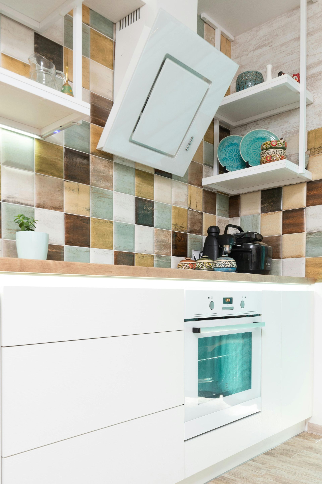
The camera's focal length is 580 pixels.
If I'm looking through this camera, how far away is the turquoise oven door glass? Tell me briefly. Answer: Maybe 2.48m.
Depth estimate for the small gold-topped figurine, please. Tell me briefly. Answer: Somewhere near 2.30m.
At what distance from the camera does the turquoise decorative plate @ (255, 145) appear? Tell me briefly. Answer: Around 3.27m.
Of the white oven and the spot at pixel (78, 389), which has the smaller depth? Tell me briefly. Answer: Should be the spot at pixel (78, 389).
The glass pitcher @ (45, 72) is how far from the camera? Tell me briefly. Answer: 2.25m or so.
